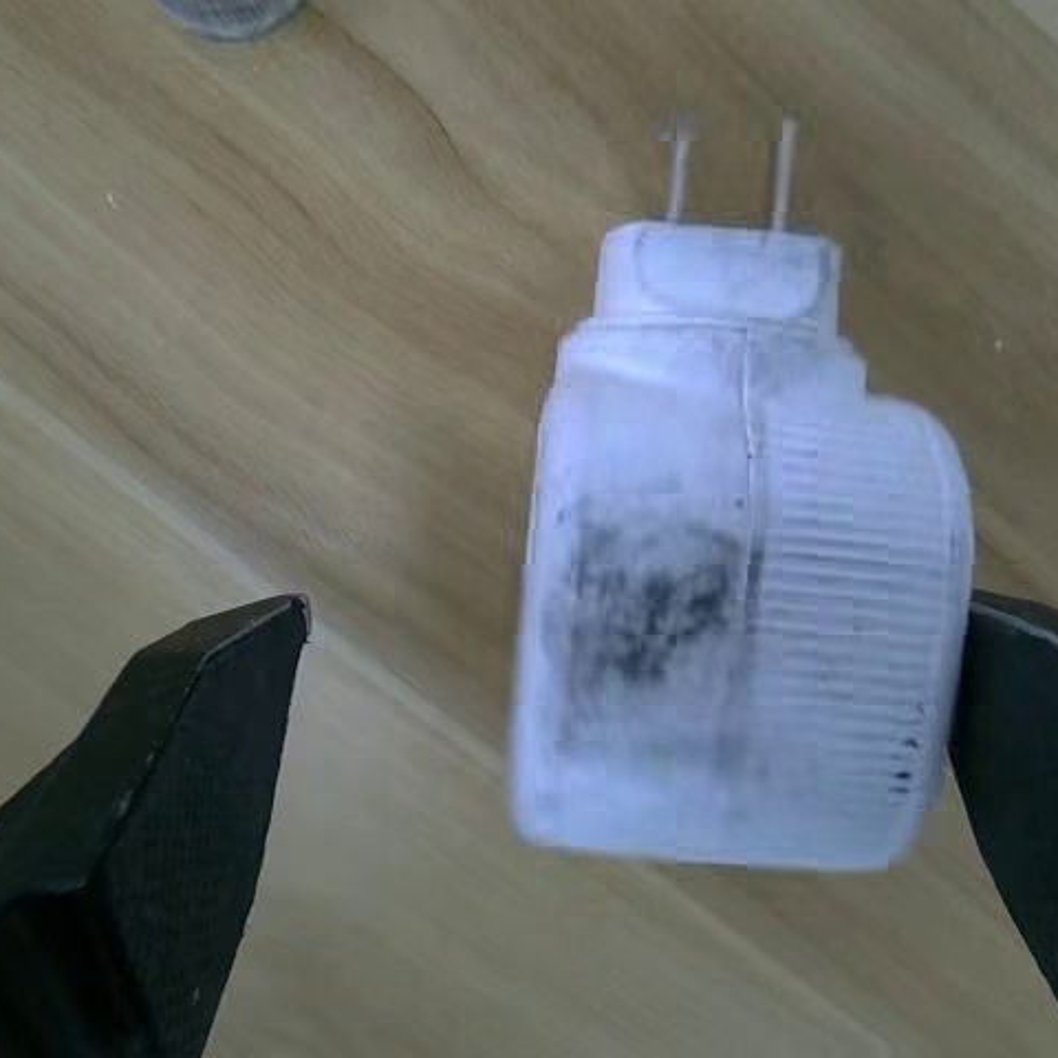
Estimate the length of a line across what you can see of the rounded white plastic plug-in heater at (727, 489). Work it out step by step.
True size ≈ 4.6 cm
Edge pixels: (535, 474), (970, 509)
Apparent size = √((970 - 535)² + (509 - 474)²) = 436 px
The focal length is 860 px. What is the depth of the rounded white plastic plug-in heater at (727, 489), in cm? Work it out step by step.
Depth = focal length · true size / apparent size = 860 · 4.6 / 436 = 9.1 cm
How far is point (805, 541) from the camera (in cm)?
8.7
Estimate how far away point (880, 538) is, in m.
0.087
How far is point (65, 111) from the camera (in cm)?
13.0
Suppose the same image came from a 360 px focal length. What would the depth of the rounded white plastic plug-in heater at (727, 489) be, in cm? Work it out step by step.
Depth = focal length · true size / apparent size = 360 · 4.6 / 436 = 3.8 cm
